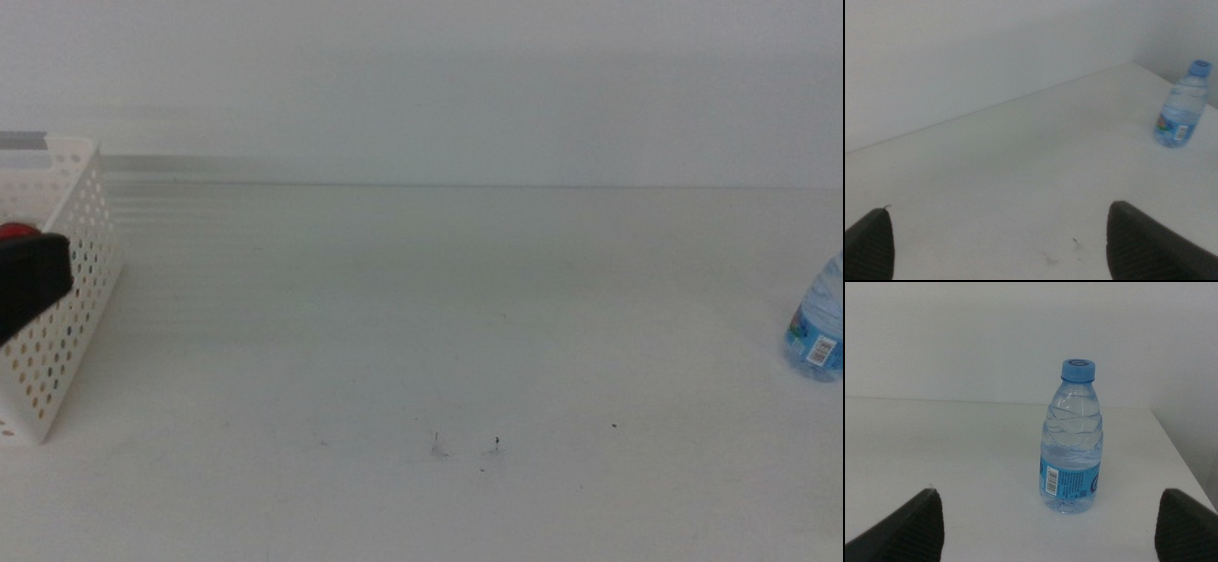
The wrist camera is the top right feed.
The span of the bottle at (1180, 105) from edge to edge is 6 centimetres.
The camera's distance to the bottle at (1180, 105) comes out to 59 centimetres.
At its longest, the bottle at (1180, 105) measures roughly 16 centimetres.
